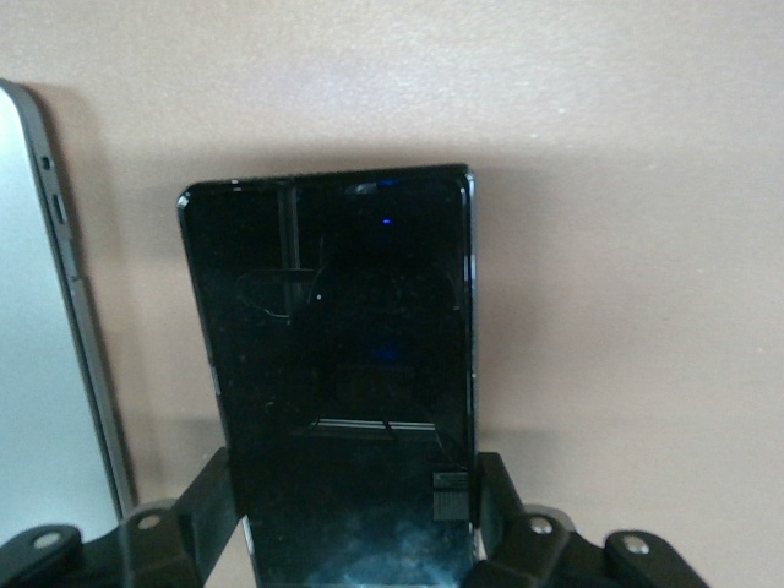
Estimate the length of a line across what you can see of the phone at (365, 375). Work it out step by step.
Actual span ≈ 6.8 cm
Edges: (215, 377), (473, 375)
Span in the image = √((473 - 215)² + (377 - 375)²) = 258 px
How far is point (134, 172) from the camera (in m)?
0.132
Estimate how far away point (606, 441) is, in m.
0.151
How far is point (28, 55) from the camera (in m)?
0.123
